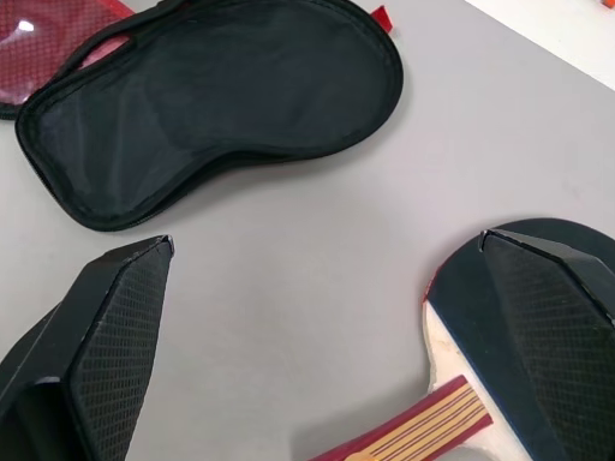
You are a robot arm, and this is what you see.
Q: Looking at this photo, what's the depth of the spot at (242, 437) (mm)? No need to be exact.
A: Roughly 232 mm.
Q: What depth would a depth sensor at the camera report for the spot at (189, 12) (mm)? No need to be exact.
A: Roughly 347 mm.
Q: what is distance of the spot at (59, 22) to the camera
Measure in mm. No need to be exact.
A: Roughly 314 mm.
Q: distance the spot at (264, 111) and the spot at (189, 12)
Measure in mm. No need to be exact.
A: Roughly 103 mm.
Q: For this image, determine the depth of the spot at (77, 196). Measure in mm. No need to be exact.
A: Roughly 267 mm.
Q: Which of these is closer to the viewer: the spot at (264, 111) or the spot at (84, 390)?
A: The spot at (84, 390).
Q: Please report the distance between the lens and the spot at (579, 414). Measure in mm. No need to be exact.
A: Roughly 77 mm.
